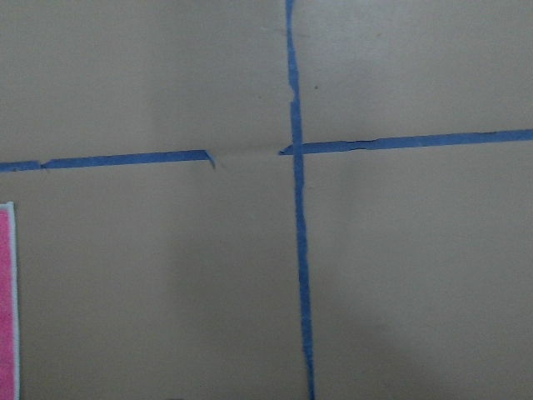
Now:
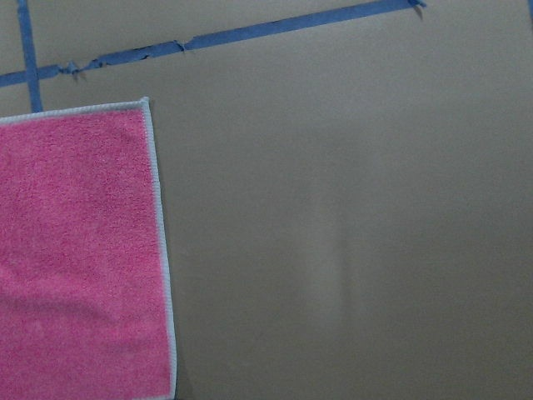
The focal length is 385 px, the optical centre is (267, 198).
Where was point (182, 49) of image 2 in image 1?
[41, 167]
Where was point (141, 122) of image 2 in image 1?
[7, 219]
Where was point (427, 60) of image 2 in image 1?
[216, 200]
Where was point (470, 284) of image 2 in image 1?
[230, 373]
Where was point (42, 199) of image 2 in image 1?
out of view
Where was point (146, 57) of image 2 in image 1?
[14, 170]
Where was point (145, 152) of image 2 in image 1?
[7, 243]
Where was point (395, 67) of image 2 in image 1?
[192, 203]
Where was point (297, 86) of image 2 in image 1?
[121, 207]
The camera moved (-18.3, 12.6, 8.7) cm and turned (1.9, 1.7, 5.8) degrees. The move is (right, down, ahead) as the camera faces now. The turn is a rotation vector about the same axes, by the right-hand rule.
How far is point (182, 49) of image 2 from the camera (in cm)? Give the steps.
Same point in image 1: (41, 167)
Lens distortion: small
With the camera's turn undone = (41, 167) rotated by (-1.9, -1.7, -5.8) degrees = (24, 203)
Parallax in x = 24 − 182 = -158 px
Pixels from centre = 24 − 267 = -243 px
Depth = (focal length × move right − pixels from centre × move ahead) / parallax = (385 × (-18.3) − (-243) × 8.7) / (-158) = (-7045.5 − (-2114.1)) / (-158) = -4931.4 / (-158) = 31.2 cm
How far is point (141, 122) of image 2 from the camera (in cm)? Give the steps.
Same point in image 1: (7, 219)
Lens distortion: small
With the camera's turn undone = (7, 219) rotated by (-1.9, -1.7, -5.8) degrees = (-7, 260)
Parallax in x = -7 − 141 = -148 px
Pixels from centre = -7 − 267 = -274 px
Depth = (focal length × move right − pixels from centre × move ahead) / parallax = (385 × (-18.3) − (-274) × 8.7) / (-148) = (-7045.5 − (-2383.8)) / (-148) = -4661.7 / (-148) = 31.5 cm
